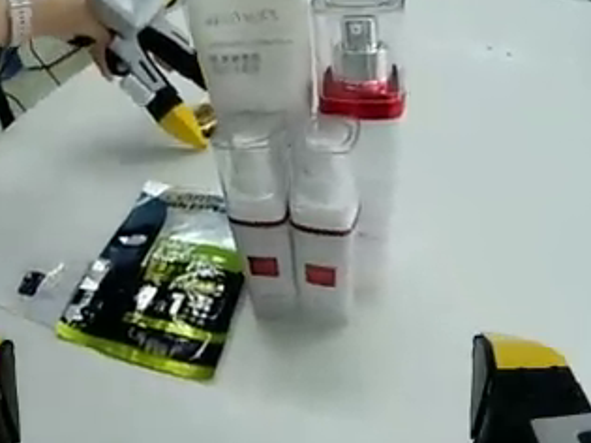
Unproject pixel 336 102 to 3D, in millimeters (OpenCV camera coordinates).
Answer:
(18, -48, 157)

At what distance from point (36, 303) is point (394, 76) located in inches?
10.75

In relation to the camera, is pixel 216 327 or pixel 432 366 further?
pixel 216 327

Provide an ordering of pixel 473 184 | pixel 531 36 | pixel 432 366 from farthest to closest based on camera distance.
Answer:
pixel 531 36
pixel 473 184
pixel 432 366

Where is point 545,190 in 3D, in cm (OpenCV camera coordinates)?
(20.7, -1.8, 28.1)

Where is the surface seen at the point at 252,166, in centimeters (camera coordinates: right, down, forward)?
(-1.7, -2.2, 15.8)

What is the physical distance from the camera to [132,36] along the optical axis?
0.987ft

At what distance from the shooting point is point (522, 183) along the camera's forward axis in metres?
0.291

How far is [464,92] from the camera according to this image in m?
0.405

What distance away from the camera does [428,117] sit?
0.373m

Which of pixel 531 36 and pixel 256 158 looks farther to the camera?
pixel 531 36

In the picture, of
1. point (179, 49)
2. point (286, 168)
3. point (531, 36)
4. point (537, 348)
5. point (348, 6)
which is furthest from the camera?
point (531, 36)

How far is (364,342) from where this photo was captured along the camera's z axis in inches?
8.36

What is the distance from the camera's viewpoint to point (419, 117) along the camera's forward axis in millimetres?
375

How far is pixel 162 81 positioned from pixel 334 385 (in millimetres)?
288

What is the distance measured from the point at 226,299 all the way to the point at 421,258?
4.98 inches

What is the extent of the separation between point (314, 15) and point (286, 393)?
179 mm

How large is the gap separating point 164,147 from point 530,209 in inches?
13.31

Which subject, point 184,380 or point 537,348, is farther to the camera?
point 184,380

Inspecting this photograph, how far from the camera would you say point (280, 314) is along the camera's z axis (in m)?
0.223

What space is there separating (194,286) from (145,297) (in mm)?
33

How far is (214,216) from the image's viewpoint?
0.291m

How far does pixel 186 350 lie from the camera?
0.213m
